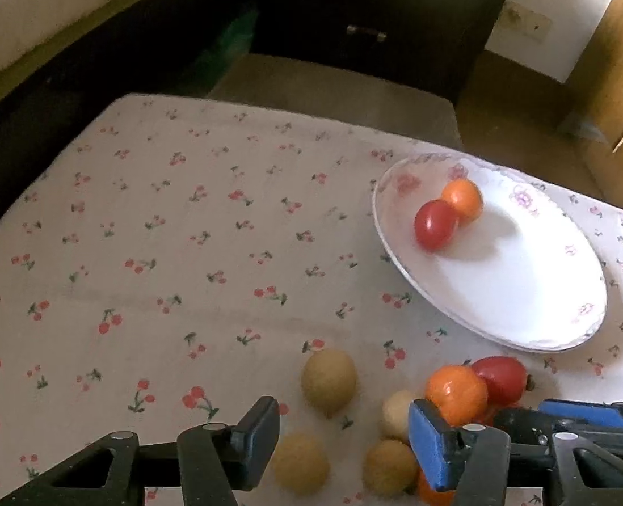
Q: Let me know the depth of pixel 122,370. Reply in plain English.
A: In this image, the depth of pixel 122,370 is roughly 19.9 cm.
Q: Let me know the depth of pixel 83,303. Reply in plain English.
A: In this image, the depth of pixel 83,303 is roughly 22.0 cm.
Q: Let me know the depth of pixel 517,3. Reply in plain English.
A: In this image, the depth of pixel 517,3 is roughly 109.7 cm.
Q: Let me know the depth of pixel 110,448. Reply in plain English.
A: In this image, the depth of pixel 110,448 is roughly 8.3 cm.
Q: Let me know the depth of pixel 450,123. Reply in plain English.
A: In this image, the depth of pixel 450,123 is roughly 47.2 cm.
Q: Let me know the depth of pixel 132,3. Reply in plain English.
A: In this image, the depth of pixel 132,3 is roughly 40.7 cm.
